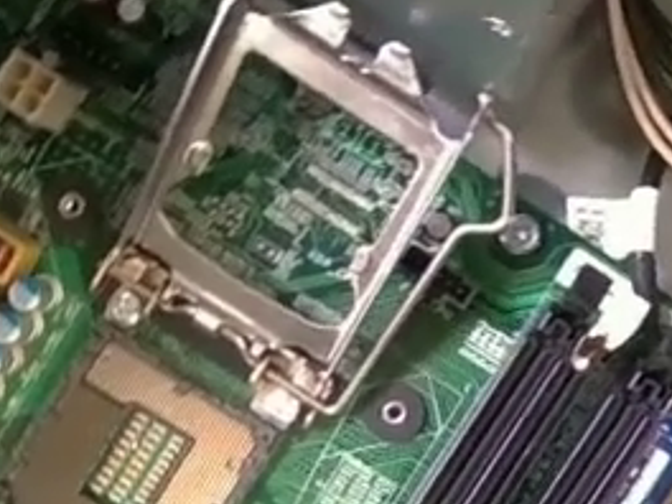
[request] Please tell me the depth of point 563,161 as seen from the camera.
[reply] 20.8 centimetres
[request] Point 52,52 — depth?
[reply] 20.7 centimetres
[request] How far does the open processor socket located at 304,187 sit from the ram located at 622,500?
[reply] 8.8 centimetres
[request] How far apart are point 288,329 and point 52,52 in real space, point to point?
[reply] 6.9 centimetres
[request] distance camera the ram located at 622,500
[reply] 18.8 centimetres
[request] Range to point 288,329?
[reply] 19.5 centimetres
[request] What's the camera's distance to the open processor socket located at 304,187?
[reply] 20.4 centimetres
